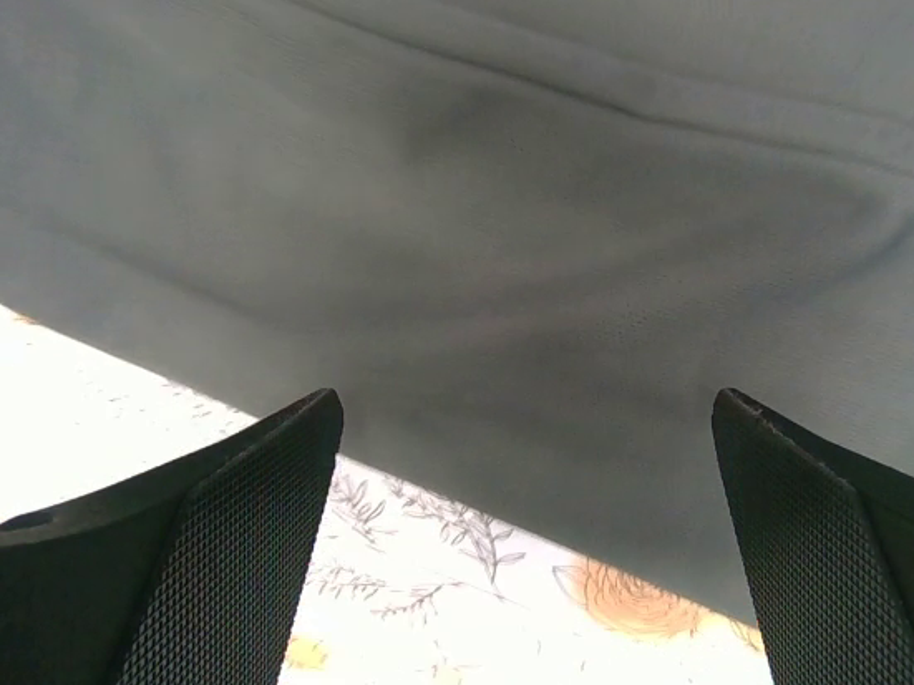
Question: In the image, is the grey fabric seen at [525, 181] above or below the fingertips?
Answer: Above.

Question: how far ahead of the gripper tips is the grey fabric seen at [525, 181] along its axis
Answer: 4.4 centimetres.

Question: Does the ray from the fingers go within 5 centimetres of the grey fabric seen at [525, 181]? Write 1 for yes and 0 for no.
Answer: 1

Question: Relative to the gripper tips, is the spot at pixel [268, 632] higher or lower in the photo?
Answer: Lower.

